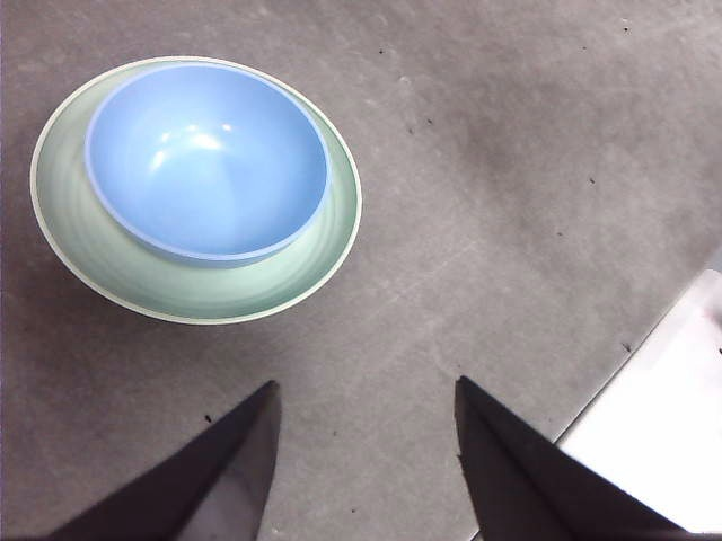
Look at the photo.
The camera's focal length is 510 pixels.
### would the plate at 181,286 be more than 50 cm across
no

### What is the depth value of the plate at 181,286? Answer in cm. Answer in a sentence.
From where the picture was taken, the plate at 181,286 is about 30.9 cm away.

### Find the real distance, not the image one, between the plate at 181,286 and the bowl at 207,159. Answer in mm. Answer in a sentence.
Between the plate at 181,286 and the bowl at 207,159, the distance is 98 mm.

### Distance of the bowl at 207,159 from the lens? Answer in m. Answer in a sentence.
The z-distance from the camera to the bowl at 207,159 is 0.354 m.

